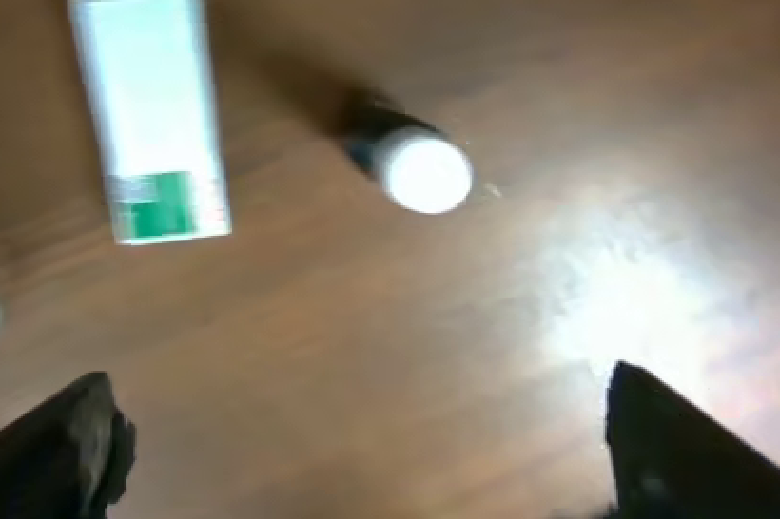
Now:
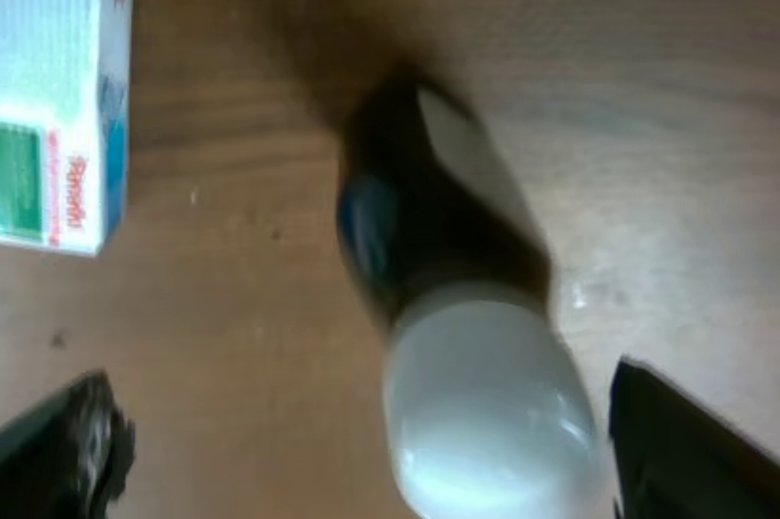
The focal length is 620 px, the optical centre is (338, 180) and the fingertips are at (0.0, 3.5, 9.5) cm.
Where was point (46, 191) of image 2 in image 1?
[193, 203]
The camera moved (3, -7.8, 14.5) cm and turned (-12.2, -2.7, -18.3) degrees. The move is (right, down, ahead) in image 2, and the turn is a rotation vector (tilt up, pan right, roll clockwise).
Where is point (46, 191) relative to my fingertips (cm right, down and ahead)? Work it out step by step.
Match in image 1: (193, 203)
Lens distortion: small
With the camera's turn undone = (193, 203) rotated by (12.2, 2.7, 18.3) degrees = (242, 29)
Disparity in x = 242 - 46 = 196 px
Pixels from centre = 242 - 338 = -96 px
Depth = (focal length · move right - pixels from centre · move ahead) / disparity = (620 · 3 - (-96) · 14.5) / 196 = (1860 - (-1392)) / 196 = 3252 / 196 = 16.6 cm
Right of the camera = (x - centre x) · depth / focal length = (46 - 338) · 16.6 / 620 = -7.8 cm
Down from the camera = (y - centre y) · depth / focal length = (191 - 180) · 16.6 / 620 = 0.3 cm
From the fingertips = (right, down, depth) - fingertips = (-7.8, 0.3, 16.6) - (0.0, 3.5, 9.5) = (-7.8, -3.2, 7.1) cm
Between the fingers? no
